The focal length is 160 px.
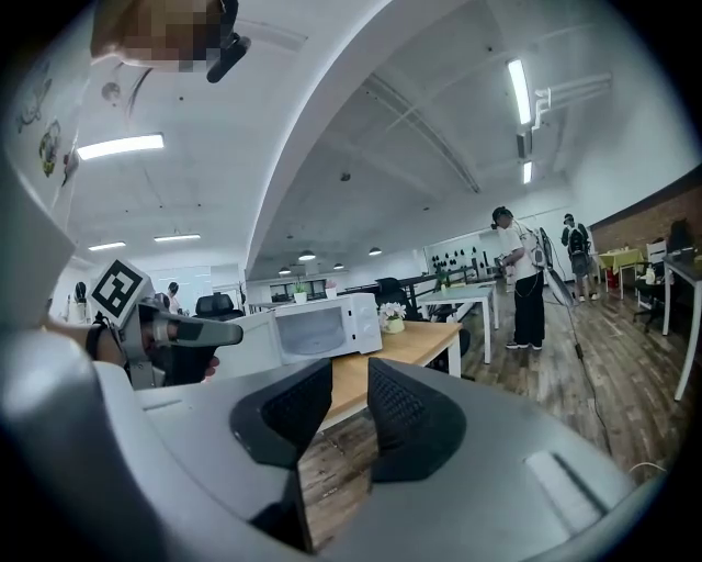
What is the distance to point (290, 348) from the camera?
0.727m

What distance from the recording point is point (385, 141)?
224.9 centimetres

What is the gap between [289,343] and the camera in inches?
32.10

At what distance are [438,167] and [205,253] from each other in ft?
21.229

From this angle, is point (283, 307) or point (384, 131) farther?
point (384, 131)

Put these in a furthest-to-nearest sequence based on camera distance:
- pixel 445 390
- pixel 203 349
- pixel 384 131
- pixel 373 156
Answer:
pixel 373 156 → pixel 384 131 → pixel 203 349 → pixel 445 390

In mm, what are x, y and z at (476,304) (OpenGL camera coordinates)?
(2917, -600, -3269)

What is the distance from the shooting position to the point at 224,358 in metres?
0.324

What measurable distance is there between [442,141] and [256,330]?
3.667 metres

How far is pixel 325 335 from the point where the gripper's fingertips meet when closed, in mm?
846

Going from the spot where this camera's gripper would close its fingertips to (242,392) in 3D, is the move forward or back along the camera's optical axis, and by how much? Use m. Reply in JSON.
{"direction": "back", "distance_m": 0.051}

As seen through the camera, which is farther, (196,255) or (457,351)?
(196,255)

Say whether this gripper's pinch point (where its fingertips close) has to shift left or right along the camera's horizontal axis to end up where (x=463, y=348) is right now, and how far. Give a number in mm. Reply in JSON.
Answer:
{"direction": "right", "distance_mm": 903}

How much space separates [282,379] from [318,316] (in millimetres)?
865

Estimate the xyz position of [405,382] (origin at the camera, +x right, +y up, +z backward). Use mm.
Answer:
(29, -55, -76)

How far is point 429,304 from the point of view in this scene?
180.1 centimetres

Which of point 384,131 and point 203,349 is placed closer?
point 203,349

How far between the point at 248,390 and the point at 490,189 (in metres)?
5.774

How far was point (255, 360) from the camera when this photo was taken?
447mm

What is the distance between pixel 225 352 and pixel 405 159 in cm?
369.4

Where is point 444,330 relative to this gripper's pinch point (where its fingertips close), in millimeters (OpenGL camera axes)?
(477, -207, -634)

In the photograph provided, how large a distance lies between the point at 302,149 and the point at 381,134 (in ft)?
6.133

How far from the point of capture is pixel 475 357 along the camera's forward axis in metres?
1.533

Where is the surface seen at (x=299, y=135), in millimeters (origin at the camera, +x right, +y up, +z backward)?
(-358, 1019, -936)

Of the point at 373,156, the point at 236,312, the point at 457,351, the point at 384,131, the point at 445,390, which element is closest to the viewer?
the point at 445,390

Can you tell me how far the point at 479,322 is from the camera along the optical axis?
2.502 m

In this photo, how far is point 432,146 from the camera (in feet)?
7.779
